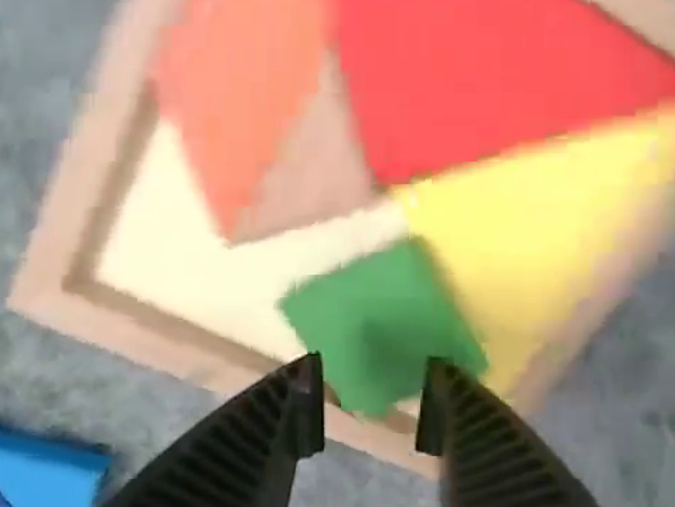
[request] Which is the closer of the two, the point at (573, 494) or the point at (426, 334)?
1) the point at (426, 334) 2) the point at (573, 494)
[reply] 2
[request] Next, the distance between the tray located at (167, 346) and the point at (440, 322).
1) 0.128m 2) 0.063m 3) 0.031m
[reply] 2
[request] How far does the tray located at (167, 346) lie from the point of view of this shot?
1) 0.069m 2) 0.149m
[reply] 2
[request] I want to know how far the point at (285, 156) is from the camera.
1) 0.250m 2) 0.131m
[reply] 2
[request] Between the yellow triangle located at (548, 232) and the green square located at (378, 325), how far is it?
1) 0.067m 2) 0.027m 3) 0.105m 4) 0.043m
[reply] 4
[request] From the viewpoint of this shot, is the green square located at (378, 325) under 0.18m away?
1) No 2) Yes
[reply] 2
